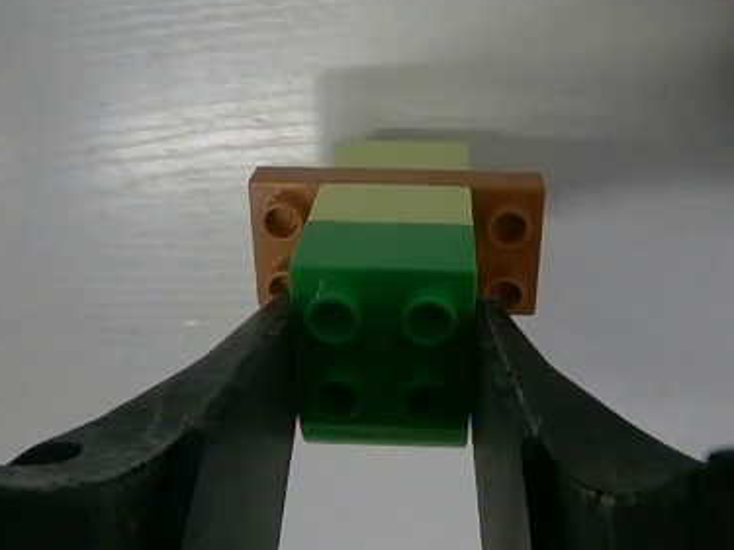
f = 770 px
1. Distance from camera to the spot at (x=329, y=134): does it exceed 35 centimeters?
No.
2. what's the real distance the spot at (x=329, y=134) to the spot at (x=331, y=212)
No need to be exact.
6 centimeters.
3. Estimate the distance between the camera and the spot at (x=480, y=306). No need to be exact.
14 centimeters.
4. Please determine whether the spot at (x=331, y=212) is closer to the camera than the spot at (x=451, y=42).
Yes.
